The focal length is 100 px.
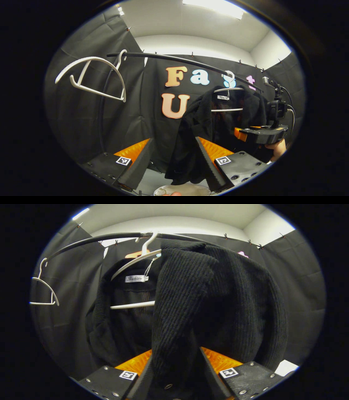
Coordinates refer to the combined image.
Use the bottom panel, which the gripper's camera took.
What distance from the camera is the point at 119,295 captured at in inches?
7.99

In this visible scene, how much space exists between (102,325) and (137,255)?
3.293ft

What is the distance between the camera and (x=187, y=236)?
0.675 feet

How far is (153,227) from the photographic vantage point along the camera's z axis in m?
1.063

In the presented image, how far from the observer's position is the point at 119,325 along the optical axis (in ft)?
0.638

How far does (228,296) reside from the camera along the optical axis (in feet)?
0.323

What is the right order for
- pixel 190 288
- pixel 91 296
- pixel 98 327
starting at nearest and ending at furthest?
pixel 190 288
pixel 98 327
pixel 91 296

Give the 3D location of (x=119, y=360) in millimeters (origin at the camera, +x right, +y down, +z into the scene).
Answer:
(-119, 144, 155)

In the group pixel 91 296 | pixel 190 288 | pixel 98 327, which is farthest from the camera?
pixel 91 296

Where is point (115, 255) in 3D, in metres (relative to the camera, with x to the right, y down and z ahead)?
(-0.728, -0.650, 0.951)

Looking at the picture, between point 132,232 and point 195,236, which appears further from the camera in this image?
point 195,236

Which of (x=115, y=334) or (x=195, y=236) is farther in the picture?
(x=195, y=236)

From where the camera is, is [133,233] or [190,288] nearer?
[190,288]

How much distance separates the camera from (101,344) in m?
0.154

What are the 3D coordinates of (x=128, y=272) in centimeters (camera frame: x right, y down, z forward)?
(-10.4, -7.5, 19.9)

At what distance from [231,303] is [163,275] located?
82mm

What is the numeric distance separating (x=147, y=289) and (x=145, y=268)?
0.176 ft

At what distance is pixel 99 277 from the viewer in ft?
2.906

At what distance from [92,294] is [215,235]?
1570 millimetres

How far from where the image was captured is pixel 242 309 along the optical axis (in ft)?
0.290

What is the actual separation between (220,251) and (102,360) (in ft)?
1.042

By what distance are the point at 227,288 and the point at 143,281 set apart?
0.157 meters

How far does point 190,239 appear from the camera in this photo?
0.692 feet
